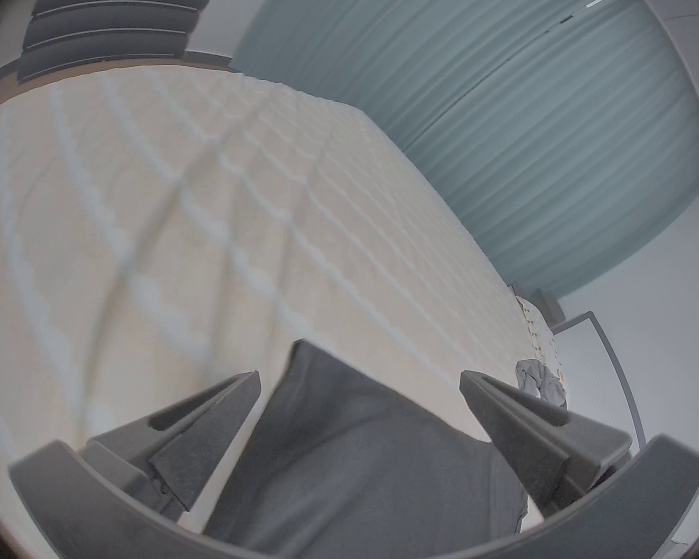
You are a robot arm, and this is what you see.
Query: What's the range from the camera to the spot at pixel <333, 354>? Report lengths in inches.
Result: Depth: 7.8in.
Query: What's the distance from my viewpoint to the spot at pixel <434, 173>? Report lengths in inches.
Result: The camera is 50.4in from the spot at pixel <434, 173>.
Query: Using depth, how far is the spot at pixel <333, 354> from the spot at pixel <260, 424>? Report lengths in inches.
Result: Somewhere around 3.5in.
